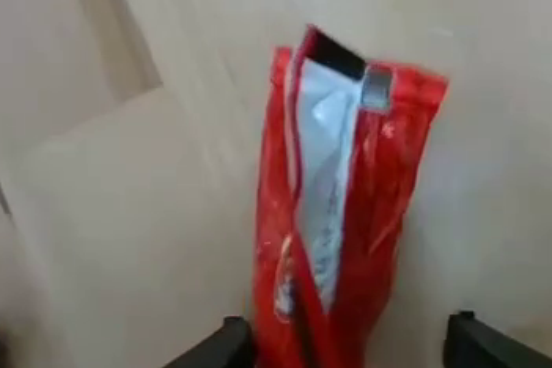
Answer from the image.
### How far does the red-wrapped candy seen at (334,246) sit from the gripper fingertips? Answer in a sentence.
The gap between the jaw tips and the red-wrapped candy seen at (334,246) is about 1.1 inches.

